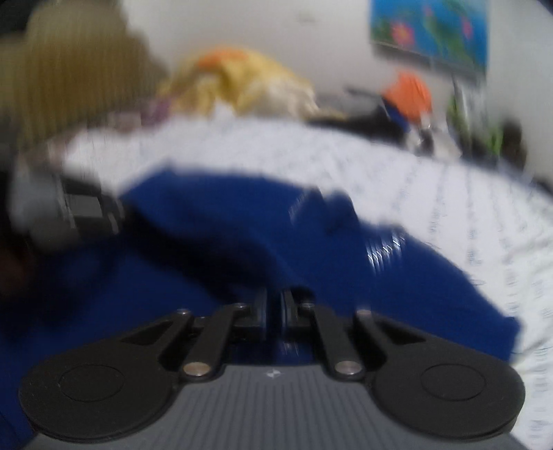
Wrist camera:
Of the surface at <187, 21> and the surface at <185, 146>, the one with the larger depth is the surface at <187, 21>.
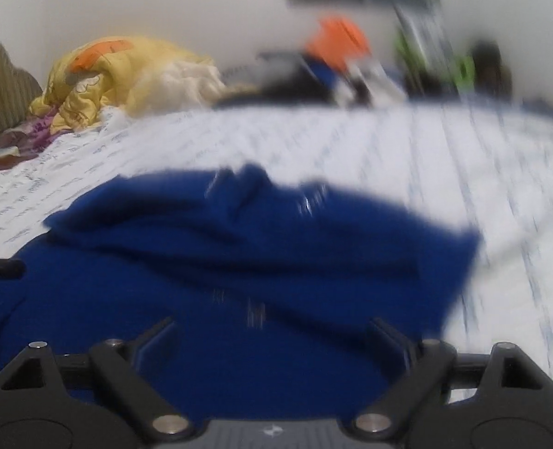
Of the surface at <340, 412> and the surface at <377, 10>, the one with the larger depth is the surface at <377, 10>.
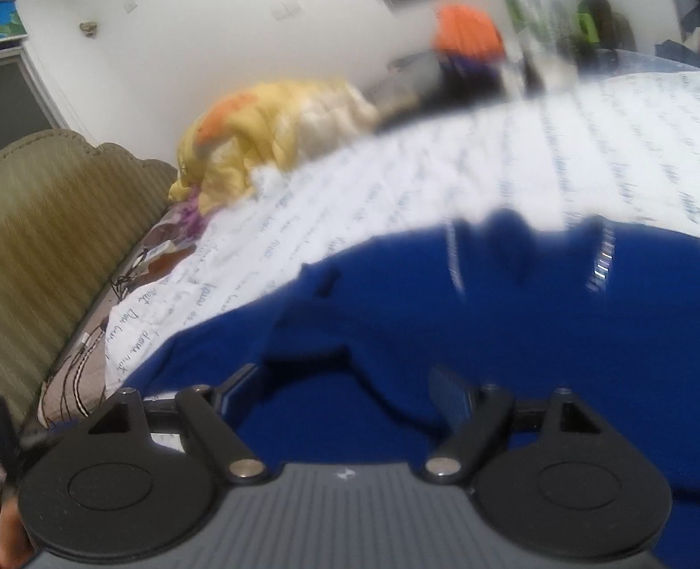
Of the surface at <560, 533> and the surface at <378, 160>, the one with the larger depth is the surface at <378, 160>.
